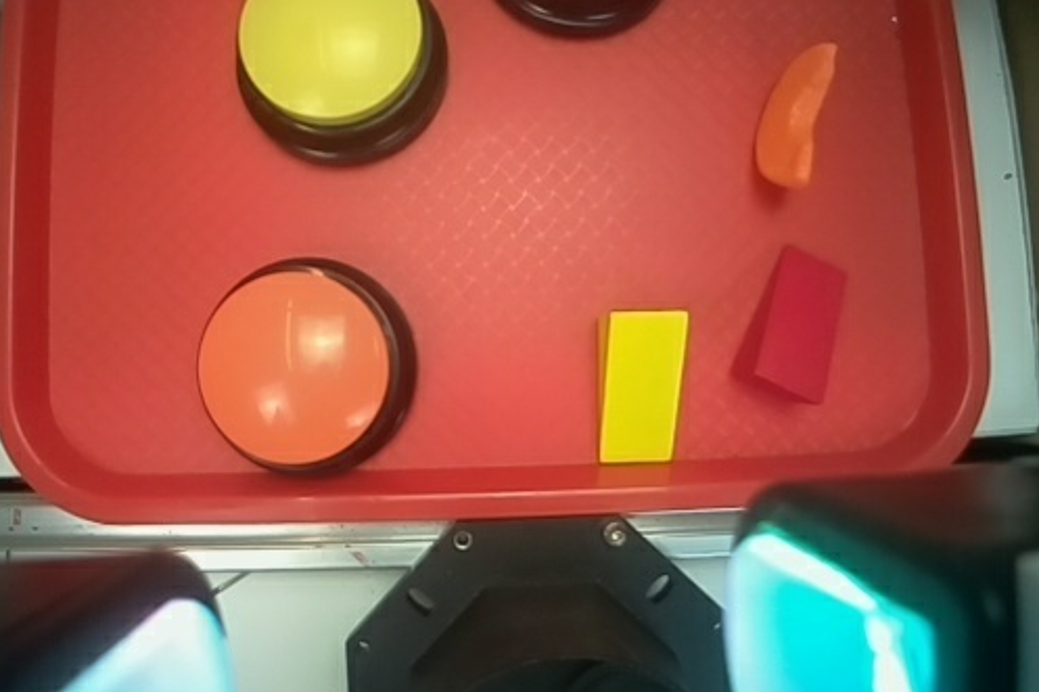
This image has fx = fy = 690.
Query: Is the orange button at [291, 358] or the red tray the nearer one?
Result: orange button
Query: length the dark red wedge at [793, 323] please
I need it in cm.
Result: 5.9
Query: how far away is the yellow-domed button at [335, 40] from the camera in this shot
I need it in cm.
Result: 26.6
Query: How long is the yellow wedge at [642, 385] from one end to the other? I need it in cm.
Result: 6.2
Query: Set the gripper width for the yellow wedge at [642, 385]: how wide is it? I need it in cm.
Result: 3.3
